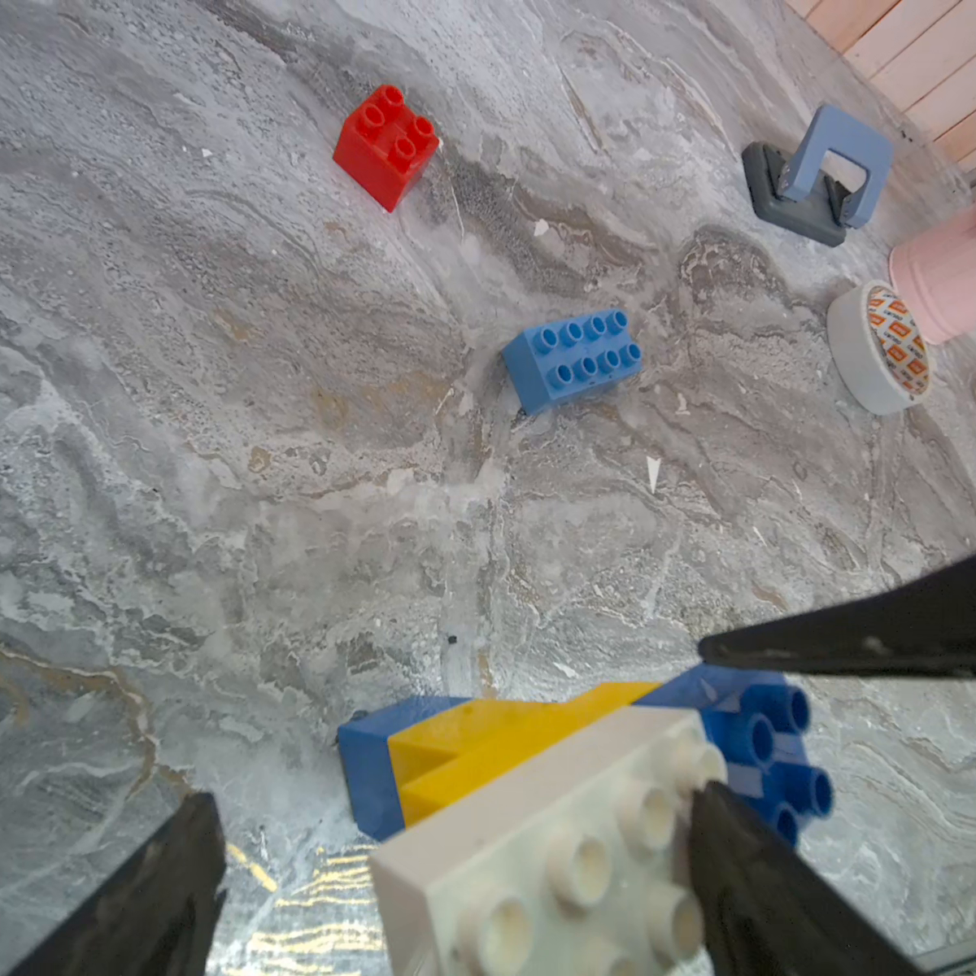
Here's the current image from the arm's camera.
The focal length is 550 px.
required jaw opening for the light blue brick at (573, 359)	0.032 meters
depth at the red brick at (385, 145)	0.224 meters
